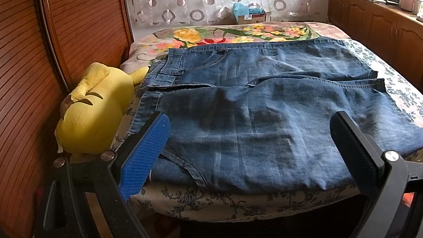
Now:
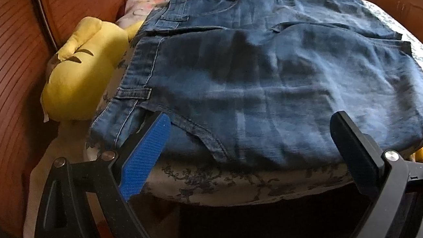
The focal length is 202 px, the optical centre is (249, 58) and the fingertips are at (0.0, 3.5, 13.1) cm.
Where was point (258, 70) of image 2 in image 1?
[234, 120]
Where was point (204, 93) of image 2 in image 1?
[192, 138]
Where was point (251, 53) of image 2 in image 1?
[229, 107]
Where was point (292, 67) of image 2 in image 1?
[262, 117]
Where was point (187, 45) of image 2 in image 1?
[180, 100]
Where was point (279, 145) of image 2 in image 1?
[243, 176]
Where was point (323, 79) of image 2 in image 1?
[287, 126]
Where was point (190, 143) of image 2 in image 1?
[181, 173]
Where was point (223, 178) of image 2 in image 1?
[204, 199]
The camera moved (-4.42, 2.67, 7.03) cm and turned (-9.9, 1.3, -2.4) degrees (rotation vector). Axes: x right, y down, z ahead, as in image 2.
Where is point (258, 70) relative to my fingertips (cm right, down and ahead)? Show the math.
In image 1: (234, 120)
Lens distortion: small
Corrected for the turn = (234, 120) rotated by (9.9, -1.3, 2.4) degrees = (228, 83)
Parallax in x = 228 - 258 = -30 px
Pixels from centre = 228 - 249 = -21 px
Depth = (focal length · move right - pixels from centre · move ahead) / parallax = (202 · (-4.42) - (-21) · 7.03) / (-30) = (-892.84 - (-147.63)) / (-30) = -745.21 / (-30) = 24.8 cm
Right of the camera = (x - centre x) · depth / focal length = (258 - 249) · 24.8 / 202 = 1.1 cm
Down from the camera = (y - centre y) · depth / focal length = (70 - 58) · 24.8 / 202 = 1.5 cm
Offset = (right, down, depth) - fingertips = (1.1, 1.5, 24.8) - (0.0, 3.5, 13.1) = (1.1, -2.0, 11.7) cm
If I closed now, would that point be between the fingertips? no
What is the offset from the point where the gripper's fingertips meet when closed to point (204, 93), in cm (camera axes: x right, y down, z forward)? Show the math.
In image 1: (192, 138)
Lens distortion: too large to triangulate
Depth by eye ≈ 21.7 cm
Right of the camera ≈ -4.9 cm
Down from the camera ≈ 3.9 cm
Offset = (right, down, depth) - fingertips = (-4.9, 3.9, 21.7) - (0.0, 3.5, 13.1) = (-4.9, 0.4, 8.6) cm
If I closed now, would that point be between the fingertips? no
